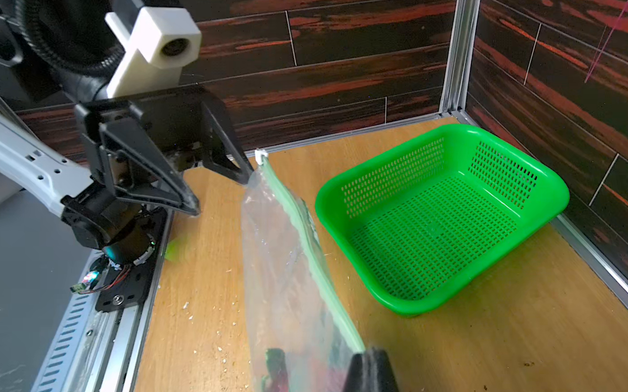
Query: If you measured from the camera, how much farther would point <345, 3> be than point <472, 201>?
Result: Approximately 4.1 in
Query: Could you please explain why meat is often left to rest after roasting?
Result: Resting helps the meat hold on to its juices when it is carved.
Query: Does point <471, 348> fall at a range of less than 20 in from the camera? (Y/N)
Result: Y
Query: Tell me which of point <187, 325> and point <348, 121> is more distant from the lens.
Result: Point <348, 121>
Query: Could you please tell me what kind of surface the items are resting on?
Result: A light brown wooden surface
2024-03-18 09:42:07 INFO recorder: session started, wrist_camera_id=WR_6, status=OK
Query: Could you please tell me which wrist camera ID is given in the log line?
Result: WR_6
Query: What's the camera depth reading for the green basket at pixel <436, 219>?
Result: Approximately 21.4 in
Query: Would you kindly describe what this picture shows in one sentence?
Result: A black robot gripper is near the top of a clear plastic bag with a pale green zip strip, beside an empty green plastic basket on a wooden surface with dark wood-look panels behind.
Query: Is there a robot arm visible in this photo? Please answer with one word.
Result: Yes
